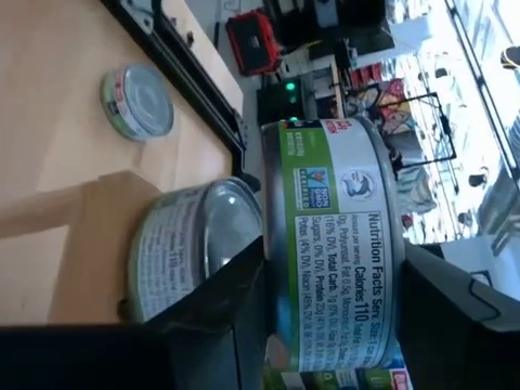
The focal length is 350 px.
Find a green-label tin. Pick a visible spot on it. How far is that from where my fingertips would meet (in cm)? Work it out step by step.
Where the fingertips would meet: at (318, 255), depth ≈ 10.9 cm
Green-label tin: at (337, 249), depth ≈ 8.5 cm
Ahead = object depth - fingertip depth = 8.5 - 10.9 = -2.4 cm
Right of the fingertips ≈ 0.2 cm
Down from the fingertips ≈ -0.5 cm
Distance = sqrt(ahead^2 + right^2 + down^2) = sqrt((-2.4)^2 + 0.2^2 + (-0.5)^2) = 2.5 cm
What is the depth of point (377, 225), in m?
0.09
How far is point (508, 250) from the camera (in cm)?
377.2
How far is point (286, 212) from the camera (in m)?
0.09
